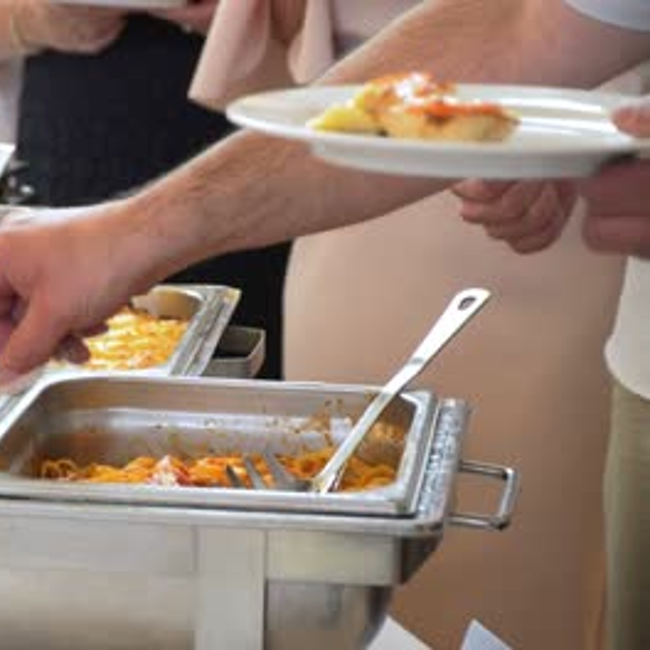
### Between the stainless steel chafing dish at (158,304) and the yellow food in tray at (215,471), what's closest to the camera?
The yellow food in tray

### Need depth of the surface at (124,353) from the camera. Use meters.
2.168 m

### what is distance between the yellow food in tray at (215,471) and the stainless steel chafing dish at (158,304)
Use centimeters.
49.1 cm

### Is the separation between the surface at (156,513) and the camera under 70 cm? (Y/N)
N

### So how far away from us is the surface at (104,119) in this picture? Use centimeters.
285.3 cm

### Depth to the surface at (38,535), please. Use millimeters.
1666 mm

